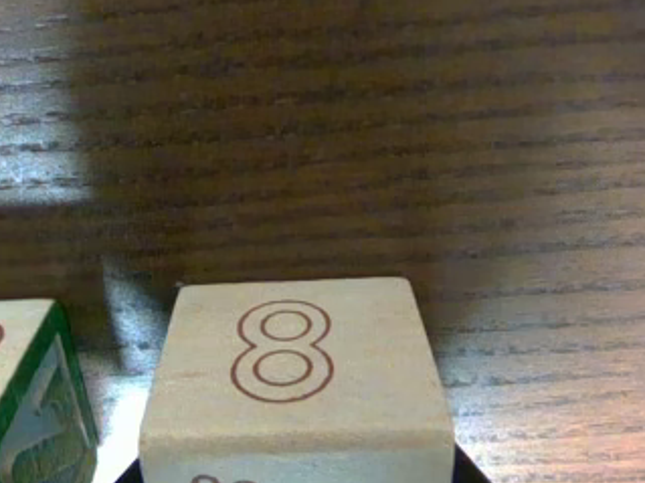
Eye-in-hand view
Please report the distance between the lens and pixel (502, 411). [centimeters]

approx. 10.0 cm

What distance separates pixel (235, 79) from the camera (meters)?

approx. 0.075 m

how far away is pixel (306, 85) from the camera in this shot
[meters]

approx. 0.076 m

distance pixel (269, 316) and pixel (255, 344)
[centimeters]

approx. 0.6 cm

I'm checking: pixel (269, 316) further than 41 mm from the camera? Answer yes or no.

yes

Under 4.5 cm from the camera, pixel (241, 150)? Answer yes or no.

no

